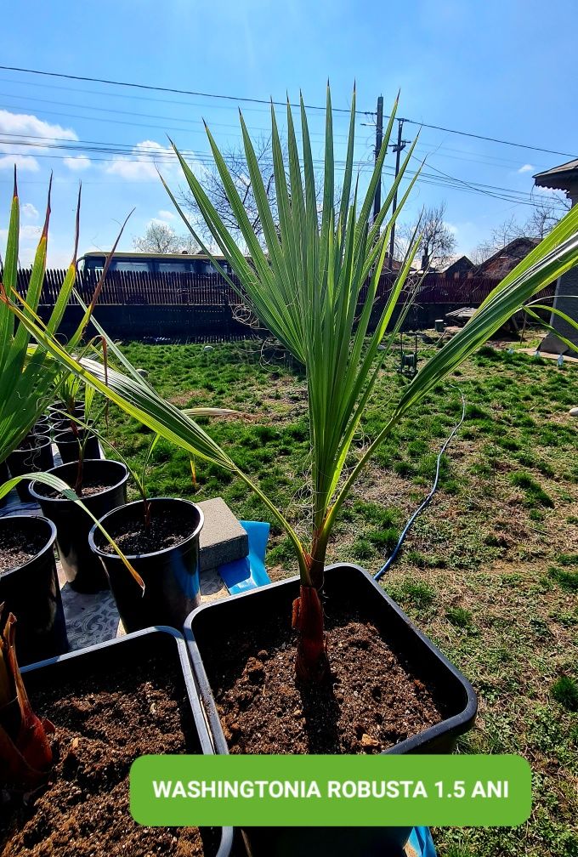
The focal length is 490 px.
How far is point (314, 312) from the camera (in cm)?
50.6
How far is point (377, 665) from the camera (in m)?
0.66
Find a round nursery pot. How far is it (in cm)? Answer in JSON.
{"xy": [80, 520], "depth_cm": 97.2}
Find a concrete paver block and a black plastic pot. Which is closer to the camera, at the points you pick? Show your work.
Concrete paver block: at (220, 535), depth: about 110.6 cm
Black plastic pot: at (153, 567), depth: about 77.7 cm
Comparison: 77.7 < 110.6
Closer: black plastic pot
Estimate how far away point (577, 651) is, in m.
1.02
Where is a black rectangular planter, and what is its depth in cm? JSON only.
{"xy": [372, 612], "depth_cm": 71.8}
